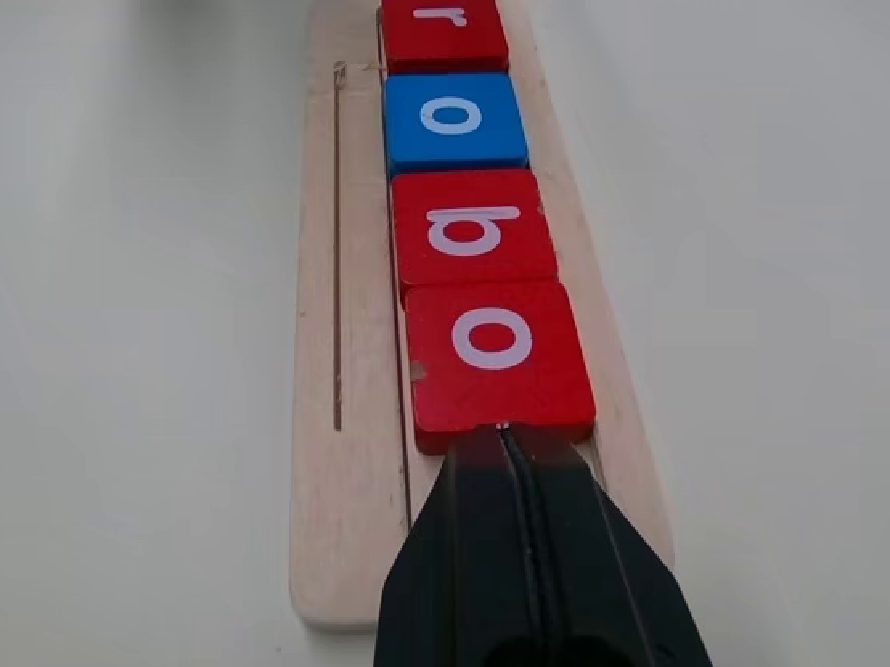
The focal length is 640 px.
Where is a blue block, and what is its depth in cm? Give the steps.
Position in the image: (450, 121)
Endpoints: (385, 126), (520, 116)
Size in the image = sqrt((520 - 385)^2 + (126 - 116)^2) = 135 px
Real size ≈ 3.2 cm
Depth = focal length * real size / size in the image = 640 * 3.2 / 135 = 15.2 cm
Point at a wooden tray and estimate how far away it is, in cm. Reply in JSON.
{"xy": [363, 481], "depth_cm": 11.2}
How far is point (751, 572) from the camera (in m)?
0.11
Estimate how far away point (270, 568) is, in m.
0.11
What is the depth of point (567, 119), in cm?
16.7
